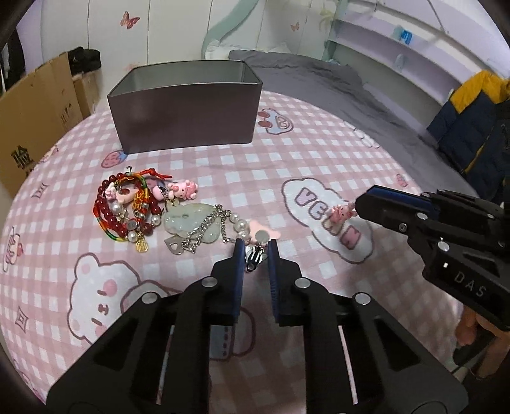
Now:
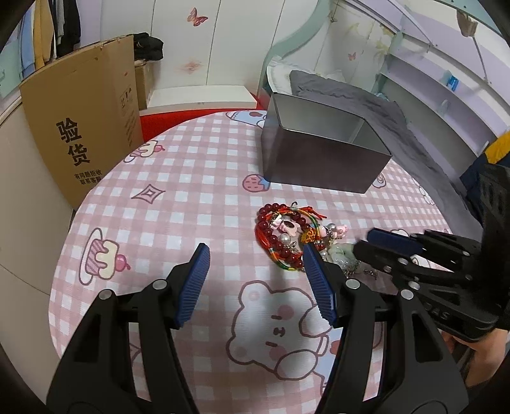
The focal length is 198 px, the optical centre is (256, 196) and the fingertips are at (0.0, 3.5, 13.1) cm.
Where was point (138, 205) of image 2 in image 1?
[33, 202]
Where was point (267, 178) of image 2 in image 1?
[126, 151]
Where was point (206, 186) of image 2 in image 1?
[74, 172]
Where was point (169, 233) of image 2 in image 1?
[44, 218]
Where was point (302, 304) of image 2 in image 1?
[126, 280]
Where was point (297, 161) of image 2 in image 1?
[148, 125]
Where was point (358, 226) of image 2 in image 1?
[224, 181]
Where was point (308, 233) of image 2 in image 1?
[135, 197]
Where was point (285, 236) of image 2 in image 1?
[115, 204]
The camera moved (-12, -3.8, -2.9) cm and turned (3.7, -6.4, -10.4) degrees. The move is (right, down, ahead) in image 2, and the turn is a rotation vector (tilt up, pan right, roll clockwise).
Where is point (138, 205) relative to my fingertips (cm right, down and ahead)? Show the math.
Match in image 1: (33, 202)
Lens distortion: too large to triangulate
Depth ≈ 16.3 cm
Right of the camera ≈ -11.1 cm
Down from the camera ≈ 0.9 cm
Offset = (right, down, depth) - fingertips = (-11.1, 0.9, 16.3) - (0.0, 3.5, 13.1) = (-11.1, -2.6, 3.2) cm
Between the fingers? no
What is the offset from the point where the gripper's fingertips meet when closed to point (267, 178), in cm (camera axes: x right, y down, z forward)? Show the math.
Match in image 1: (126, 151)
Lens distortion: too large to triangulate
Depth ≈ 21.4 cm
Right of the camera = (x - centre x) · depth / focal length = (267 - 256) · 21.4 / 198 = 1.2 cm
Down from the camera = (y - centre y) · depth / focal length = (178 - 196) · 21.4 / 198 = -1.9 cm
Offset = (right, down, depth) - fingertips = (1.2, -1.9, 21.4) - (0.0, 3.5, 13.1) = (1.2, -5.4, 8.3) cm
Between the fingers? no
